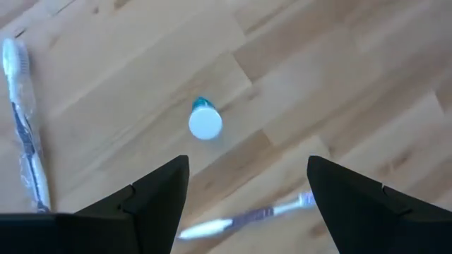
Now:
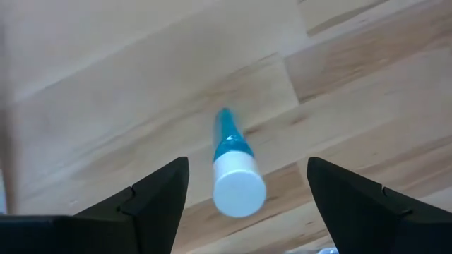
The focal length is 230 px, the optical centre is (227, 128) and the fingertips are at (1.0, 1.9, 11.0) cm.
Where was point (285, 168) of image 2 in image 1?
[254, 136]
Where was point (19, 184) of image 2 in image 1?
[58, 184]
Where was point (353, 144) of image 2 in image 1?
[298, 108]
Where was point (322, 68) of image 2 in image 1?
[261, 55]
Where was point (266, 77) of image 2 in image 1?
[223, 69]
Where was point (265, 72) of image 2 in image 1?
[222, 65]
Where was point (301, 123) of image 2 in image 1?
[257, 98]
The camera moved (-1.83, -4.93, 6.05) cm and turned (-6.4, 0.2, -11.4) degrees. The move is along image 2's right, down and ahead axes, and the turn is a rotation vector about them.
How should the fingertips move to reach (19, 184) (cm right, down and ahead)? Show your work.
Same point in image 1: (58, 184)
Lens distortion: small
With the camera's turn undone = (58, 184) rotated by (6.4, -0.2, 11.4) degrees = (54, 124)
Disparity in y = 124 − 184 = -60 px
Pixels from centre = 124 − 128 = -4 px
Depth = (focal length × move down − pixels from centre × move ahead) / disparity = (230 × (-4.93) − (-4) × 6.05) / (-60) = (-1133.9 − (-24.2)) / (-60) = -1109.7 / (-60) = 18.5 cm
Right of the camera ≈ -17.0 cm
Down from the camera ≈ 4.6 cm
From the fingertips = (right, down, depth) − fingertips = (-17.0, 4.6, 18.5) − (1.0, 1.9, 11.0) = (-18.0, 2.7, 7.5) cm
Between the fingers? no
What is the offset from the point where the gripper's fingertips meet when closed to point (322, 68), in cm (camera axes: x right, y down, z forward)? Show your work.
Same point in image 1: (261, 55)
Lens distortion: small
With the camera's turn undone = (261, 55) rotated by (6.4, -0.2, 11.4) degrees = (279, 34)
Disparity in x = 279 − 322 = -43 px
Pixels from centre = 279 − 227 = 52 px
Depth = (focal length × move right − pixels from centre × move ahead) / disparity = (230 × (-1.83) − 52 × 6.05) / (-43) = (-420.9 − 314.6) / (-43) = -735.5 / (-43) = 17.1 cm
Right of the camera = (x − centre x) × depth / focal length = (322 − 227) × 17.1 / 230 = 7.1 cm
Down from the camera = (y − centre y) × depth / focal length = (68 − 128) × 17.1 / 230 = -4.5 cm
From the fingertips = (right, down, depth) − fingertips = (7.1, -4.5, 17.1) − (1.0, 1.9, 11.0) = (6.1, -6.4, 6.1) cm
Between the fingers? no
